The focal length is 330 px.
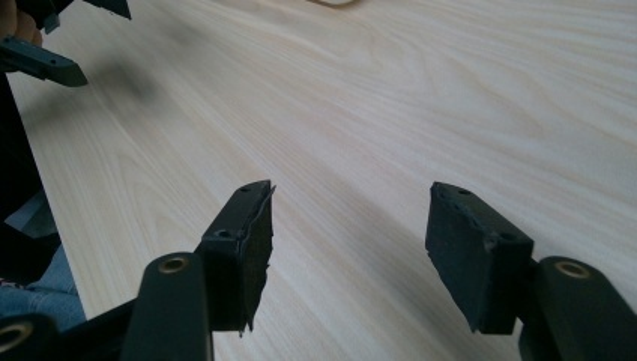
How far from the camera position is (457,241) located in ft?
0.270

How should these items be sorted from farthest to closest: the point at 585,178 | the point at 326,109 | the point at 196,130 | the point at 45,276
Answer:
1. the point at 45,276
2. the point at 196,130
3. the point at 326,109
4. the point at 585,178

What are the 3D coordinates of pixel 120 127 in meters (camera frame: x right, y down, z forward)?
(-0.169, -0.045, 0.278)

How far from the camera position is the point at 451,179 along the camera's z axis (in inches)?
6.12

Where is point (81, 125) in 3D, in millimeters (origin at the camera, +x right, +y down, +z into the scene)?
(-221, -51, 303)

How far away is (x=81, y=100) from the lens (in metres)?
0.325

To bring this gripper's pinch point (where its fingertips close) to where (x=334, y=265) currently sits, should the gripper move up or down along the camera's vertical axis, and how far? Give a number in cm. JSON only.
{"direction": "down", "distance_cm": 3.4}

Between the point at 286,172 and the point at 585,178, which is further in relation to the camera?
the point at 286,172

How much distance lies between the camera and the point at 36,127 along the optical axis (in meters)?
0.332

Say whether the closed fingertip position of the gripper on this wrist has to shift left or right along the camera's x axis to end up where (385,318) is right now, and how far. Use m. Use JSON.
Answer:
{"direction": "right", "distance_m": 0.020}

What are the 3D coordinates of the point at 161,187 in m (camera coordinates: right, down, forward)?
(-0.108, 0.005, 0.226)

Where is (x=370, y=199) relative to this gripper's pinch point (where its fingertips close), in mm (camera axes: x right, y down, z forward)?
(18, 3, 53)

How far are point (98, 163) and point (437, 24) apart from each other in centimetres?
27.6

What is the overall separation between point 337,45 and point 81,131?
0.808ft

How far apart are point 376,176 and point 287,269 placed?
0.066 meters

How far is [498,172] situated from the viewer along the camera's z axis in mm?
149

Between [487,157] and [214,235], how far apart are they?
13.4 cm

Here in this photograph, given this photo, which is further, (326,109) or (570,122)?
(326,109)

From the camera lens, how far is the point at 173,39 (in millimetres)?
312

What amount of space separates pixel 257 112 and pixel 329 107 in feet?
0.175

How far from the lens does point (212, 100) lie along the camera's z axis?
249mm

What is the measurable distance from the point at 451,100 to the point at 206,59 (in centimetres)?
20.4

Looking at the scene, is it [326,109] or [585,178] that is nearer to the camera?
[585,178]

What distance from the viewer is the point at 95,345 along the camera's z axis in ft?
0.195

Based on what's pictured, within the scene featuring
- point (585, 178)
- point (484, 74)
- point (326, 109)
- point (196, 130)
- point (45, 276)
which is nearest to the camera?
point (585, 178)

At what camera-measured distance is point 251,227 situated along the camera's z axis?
0.253 feet

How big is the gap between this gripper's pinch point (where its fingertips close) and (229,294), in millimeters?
53
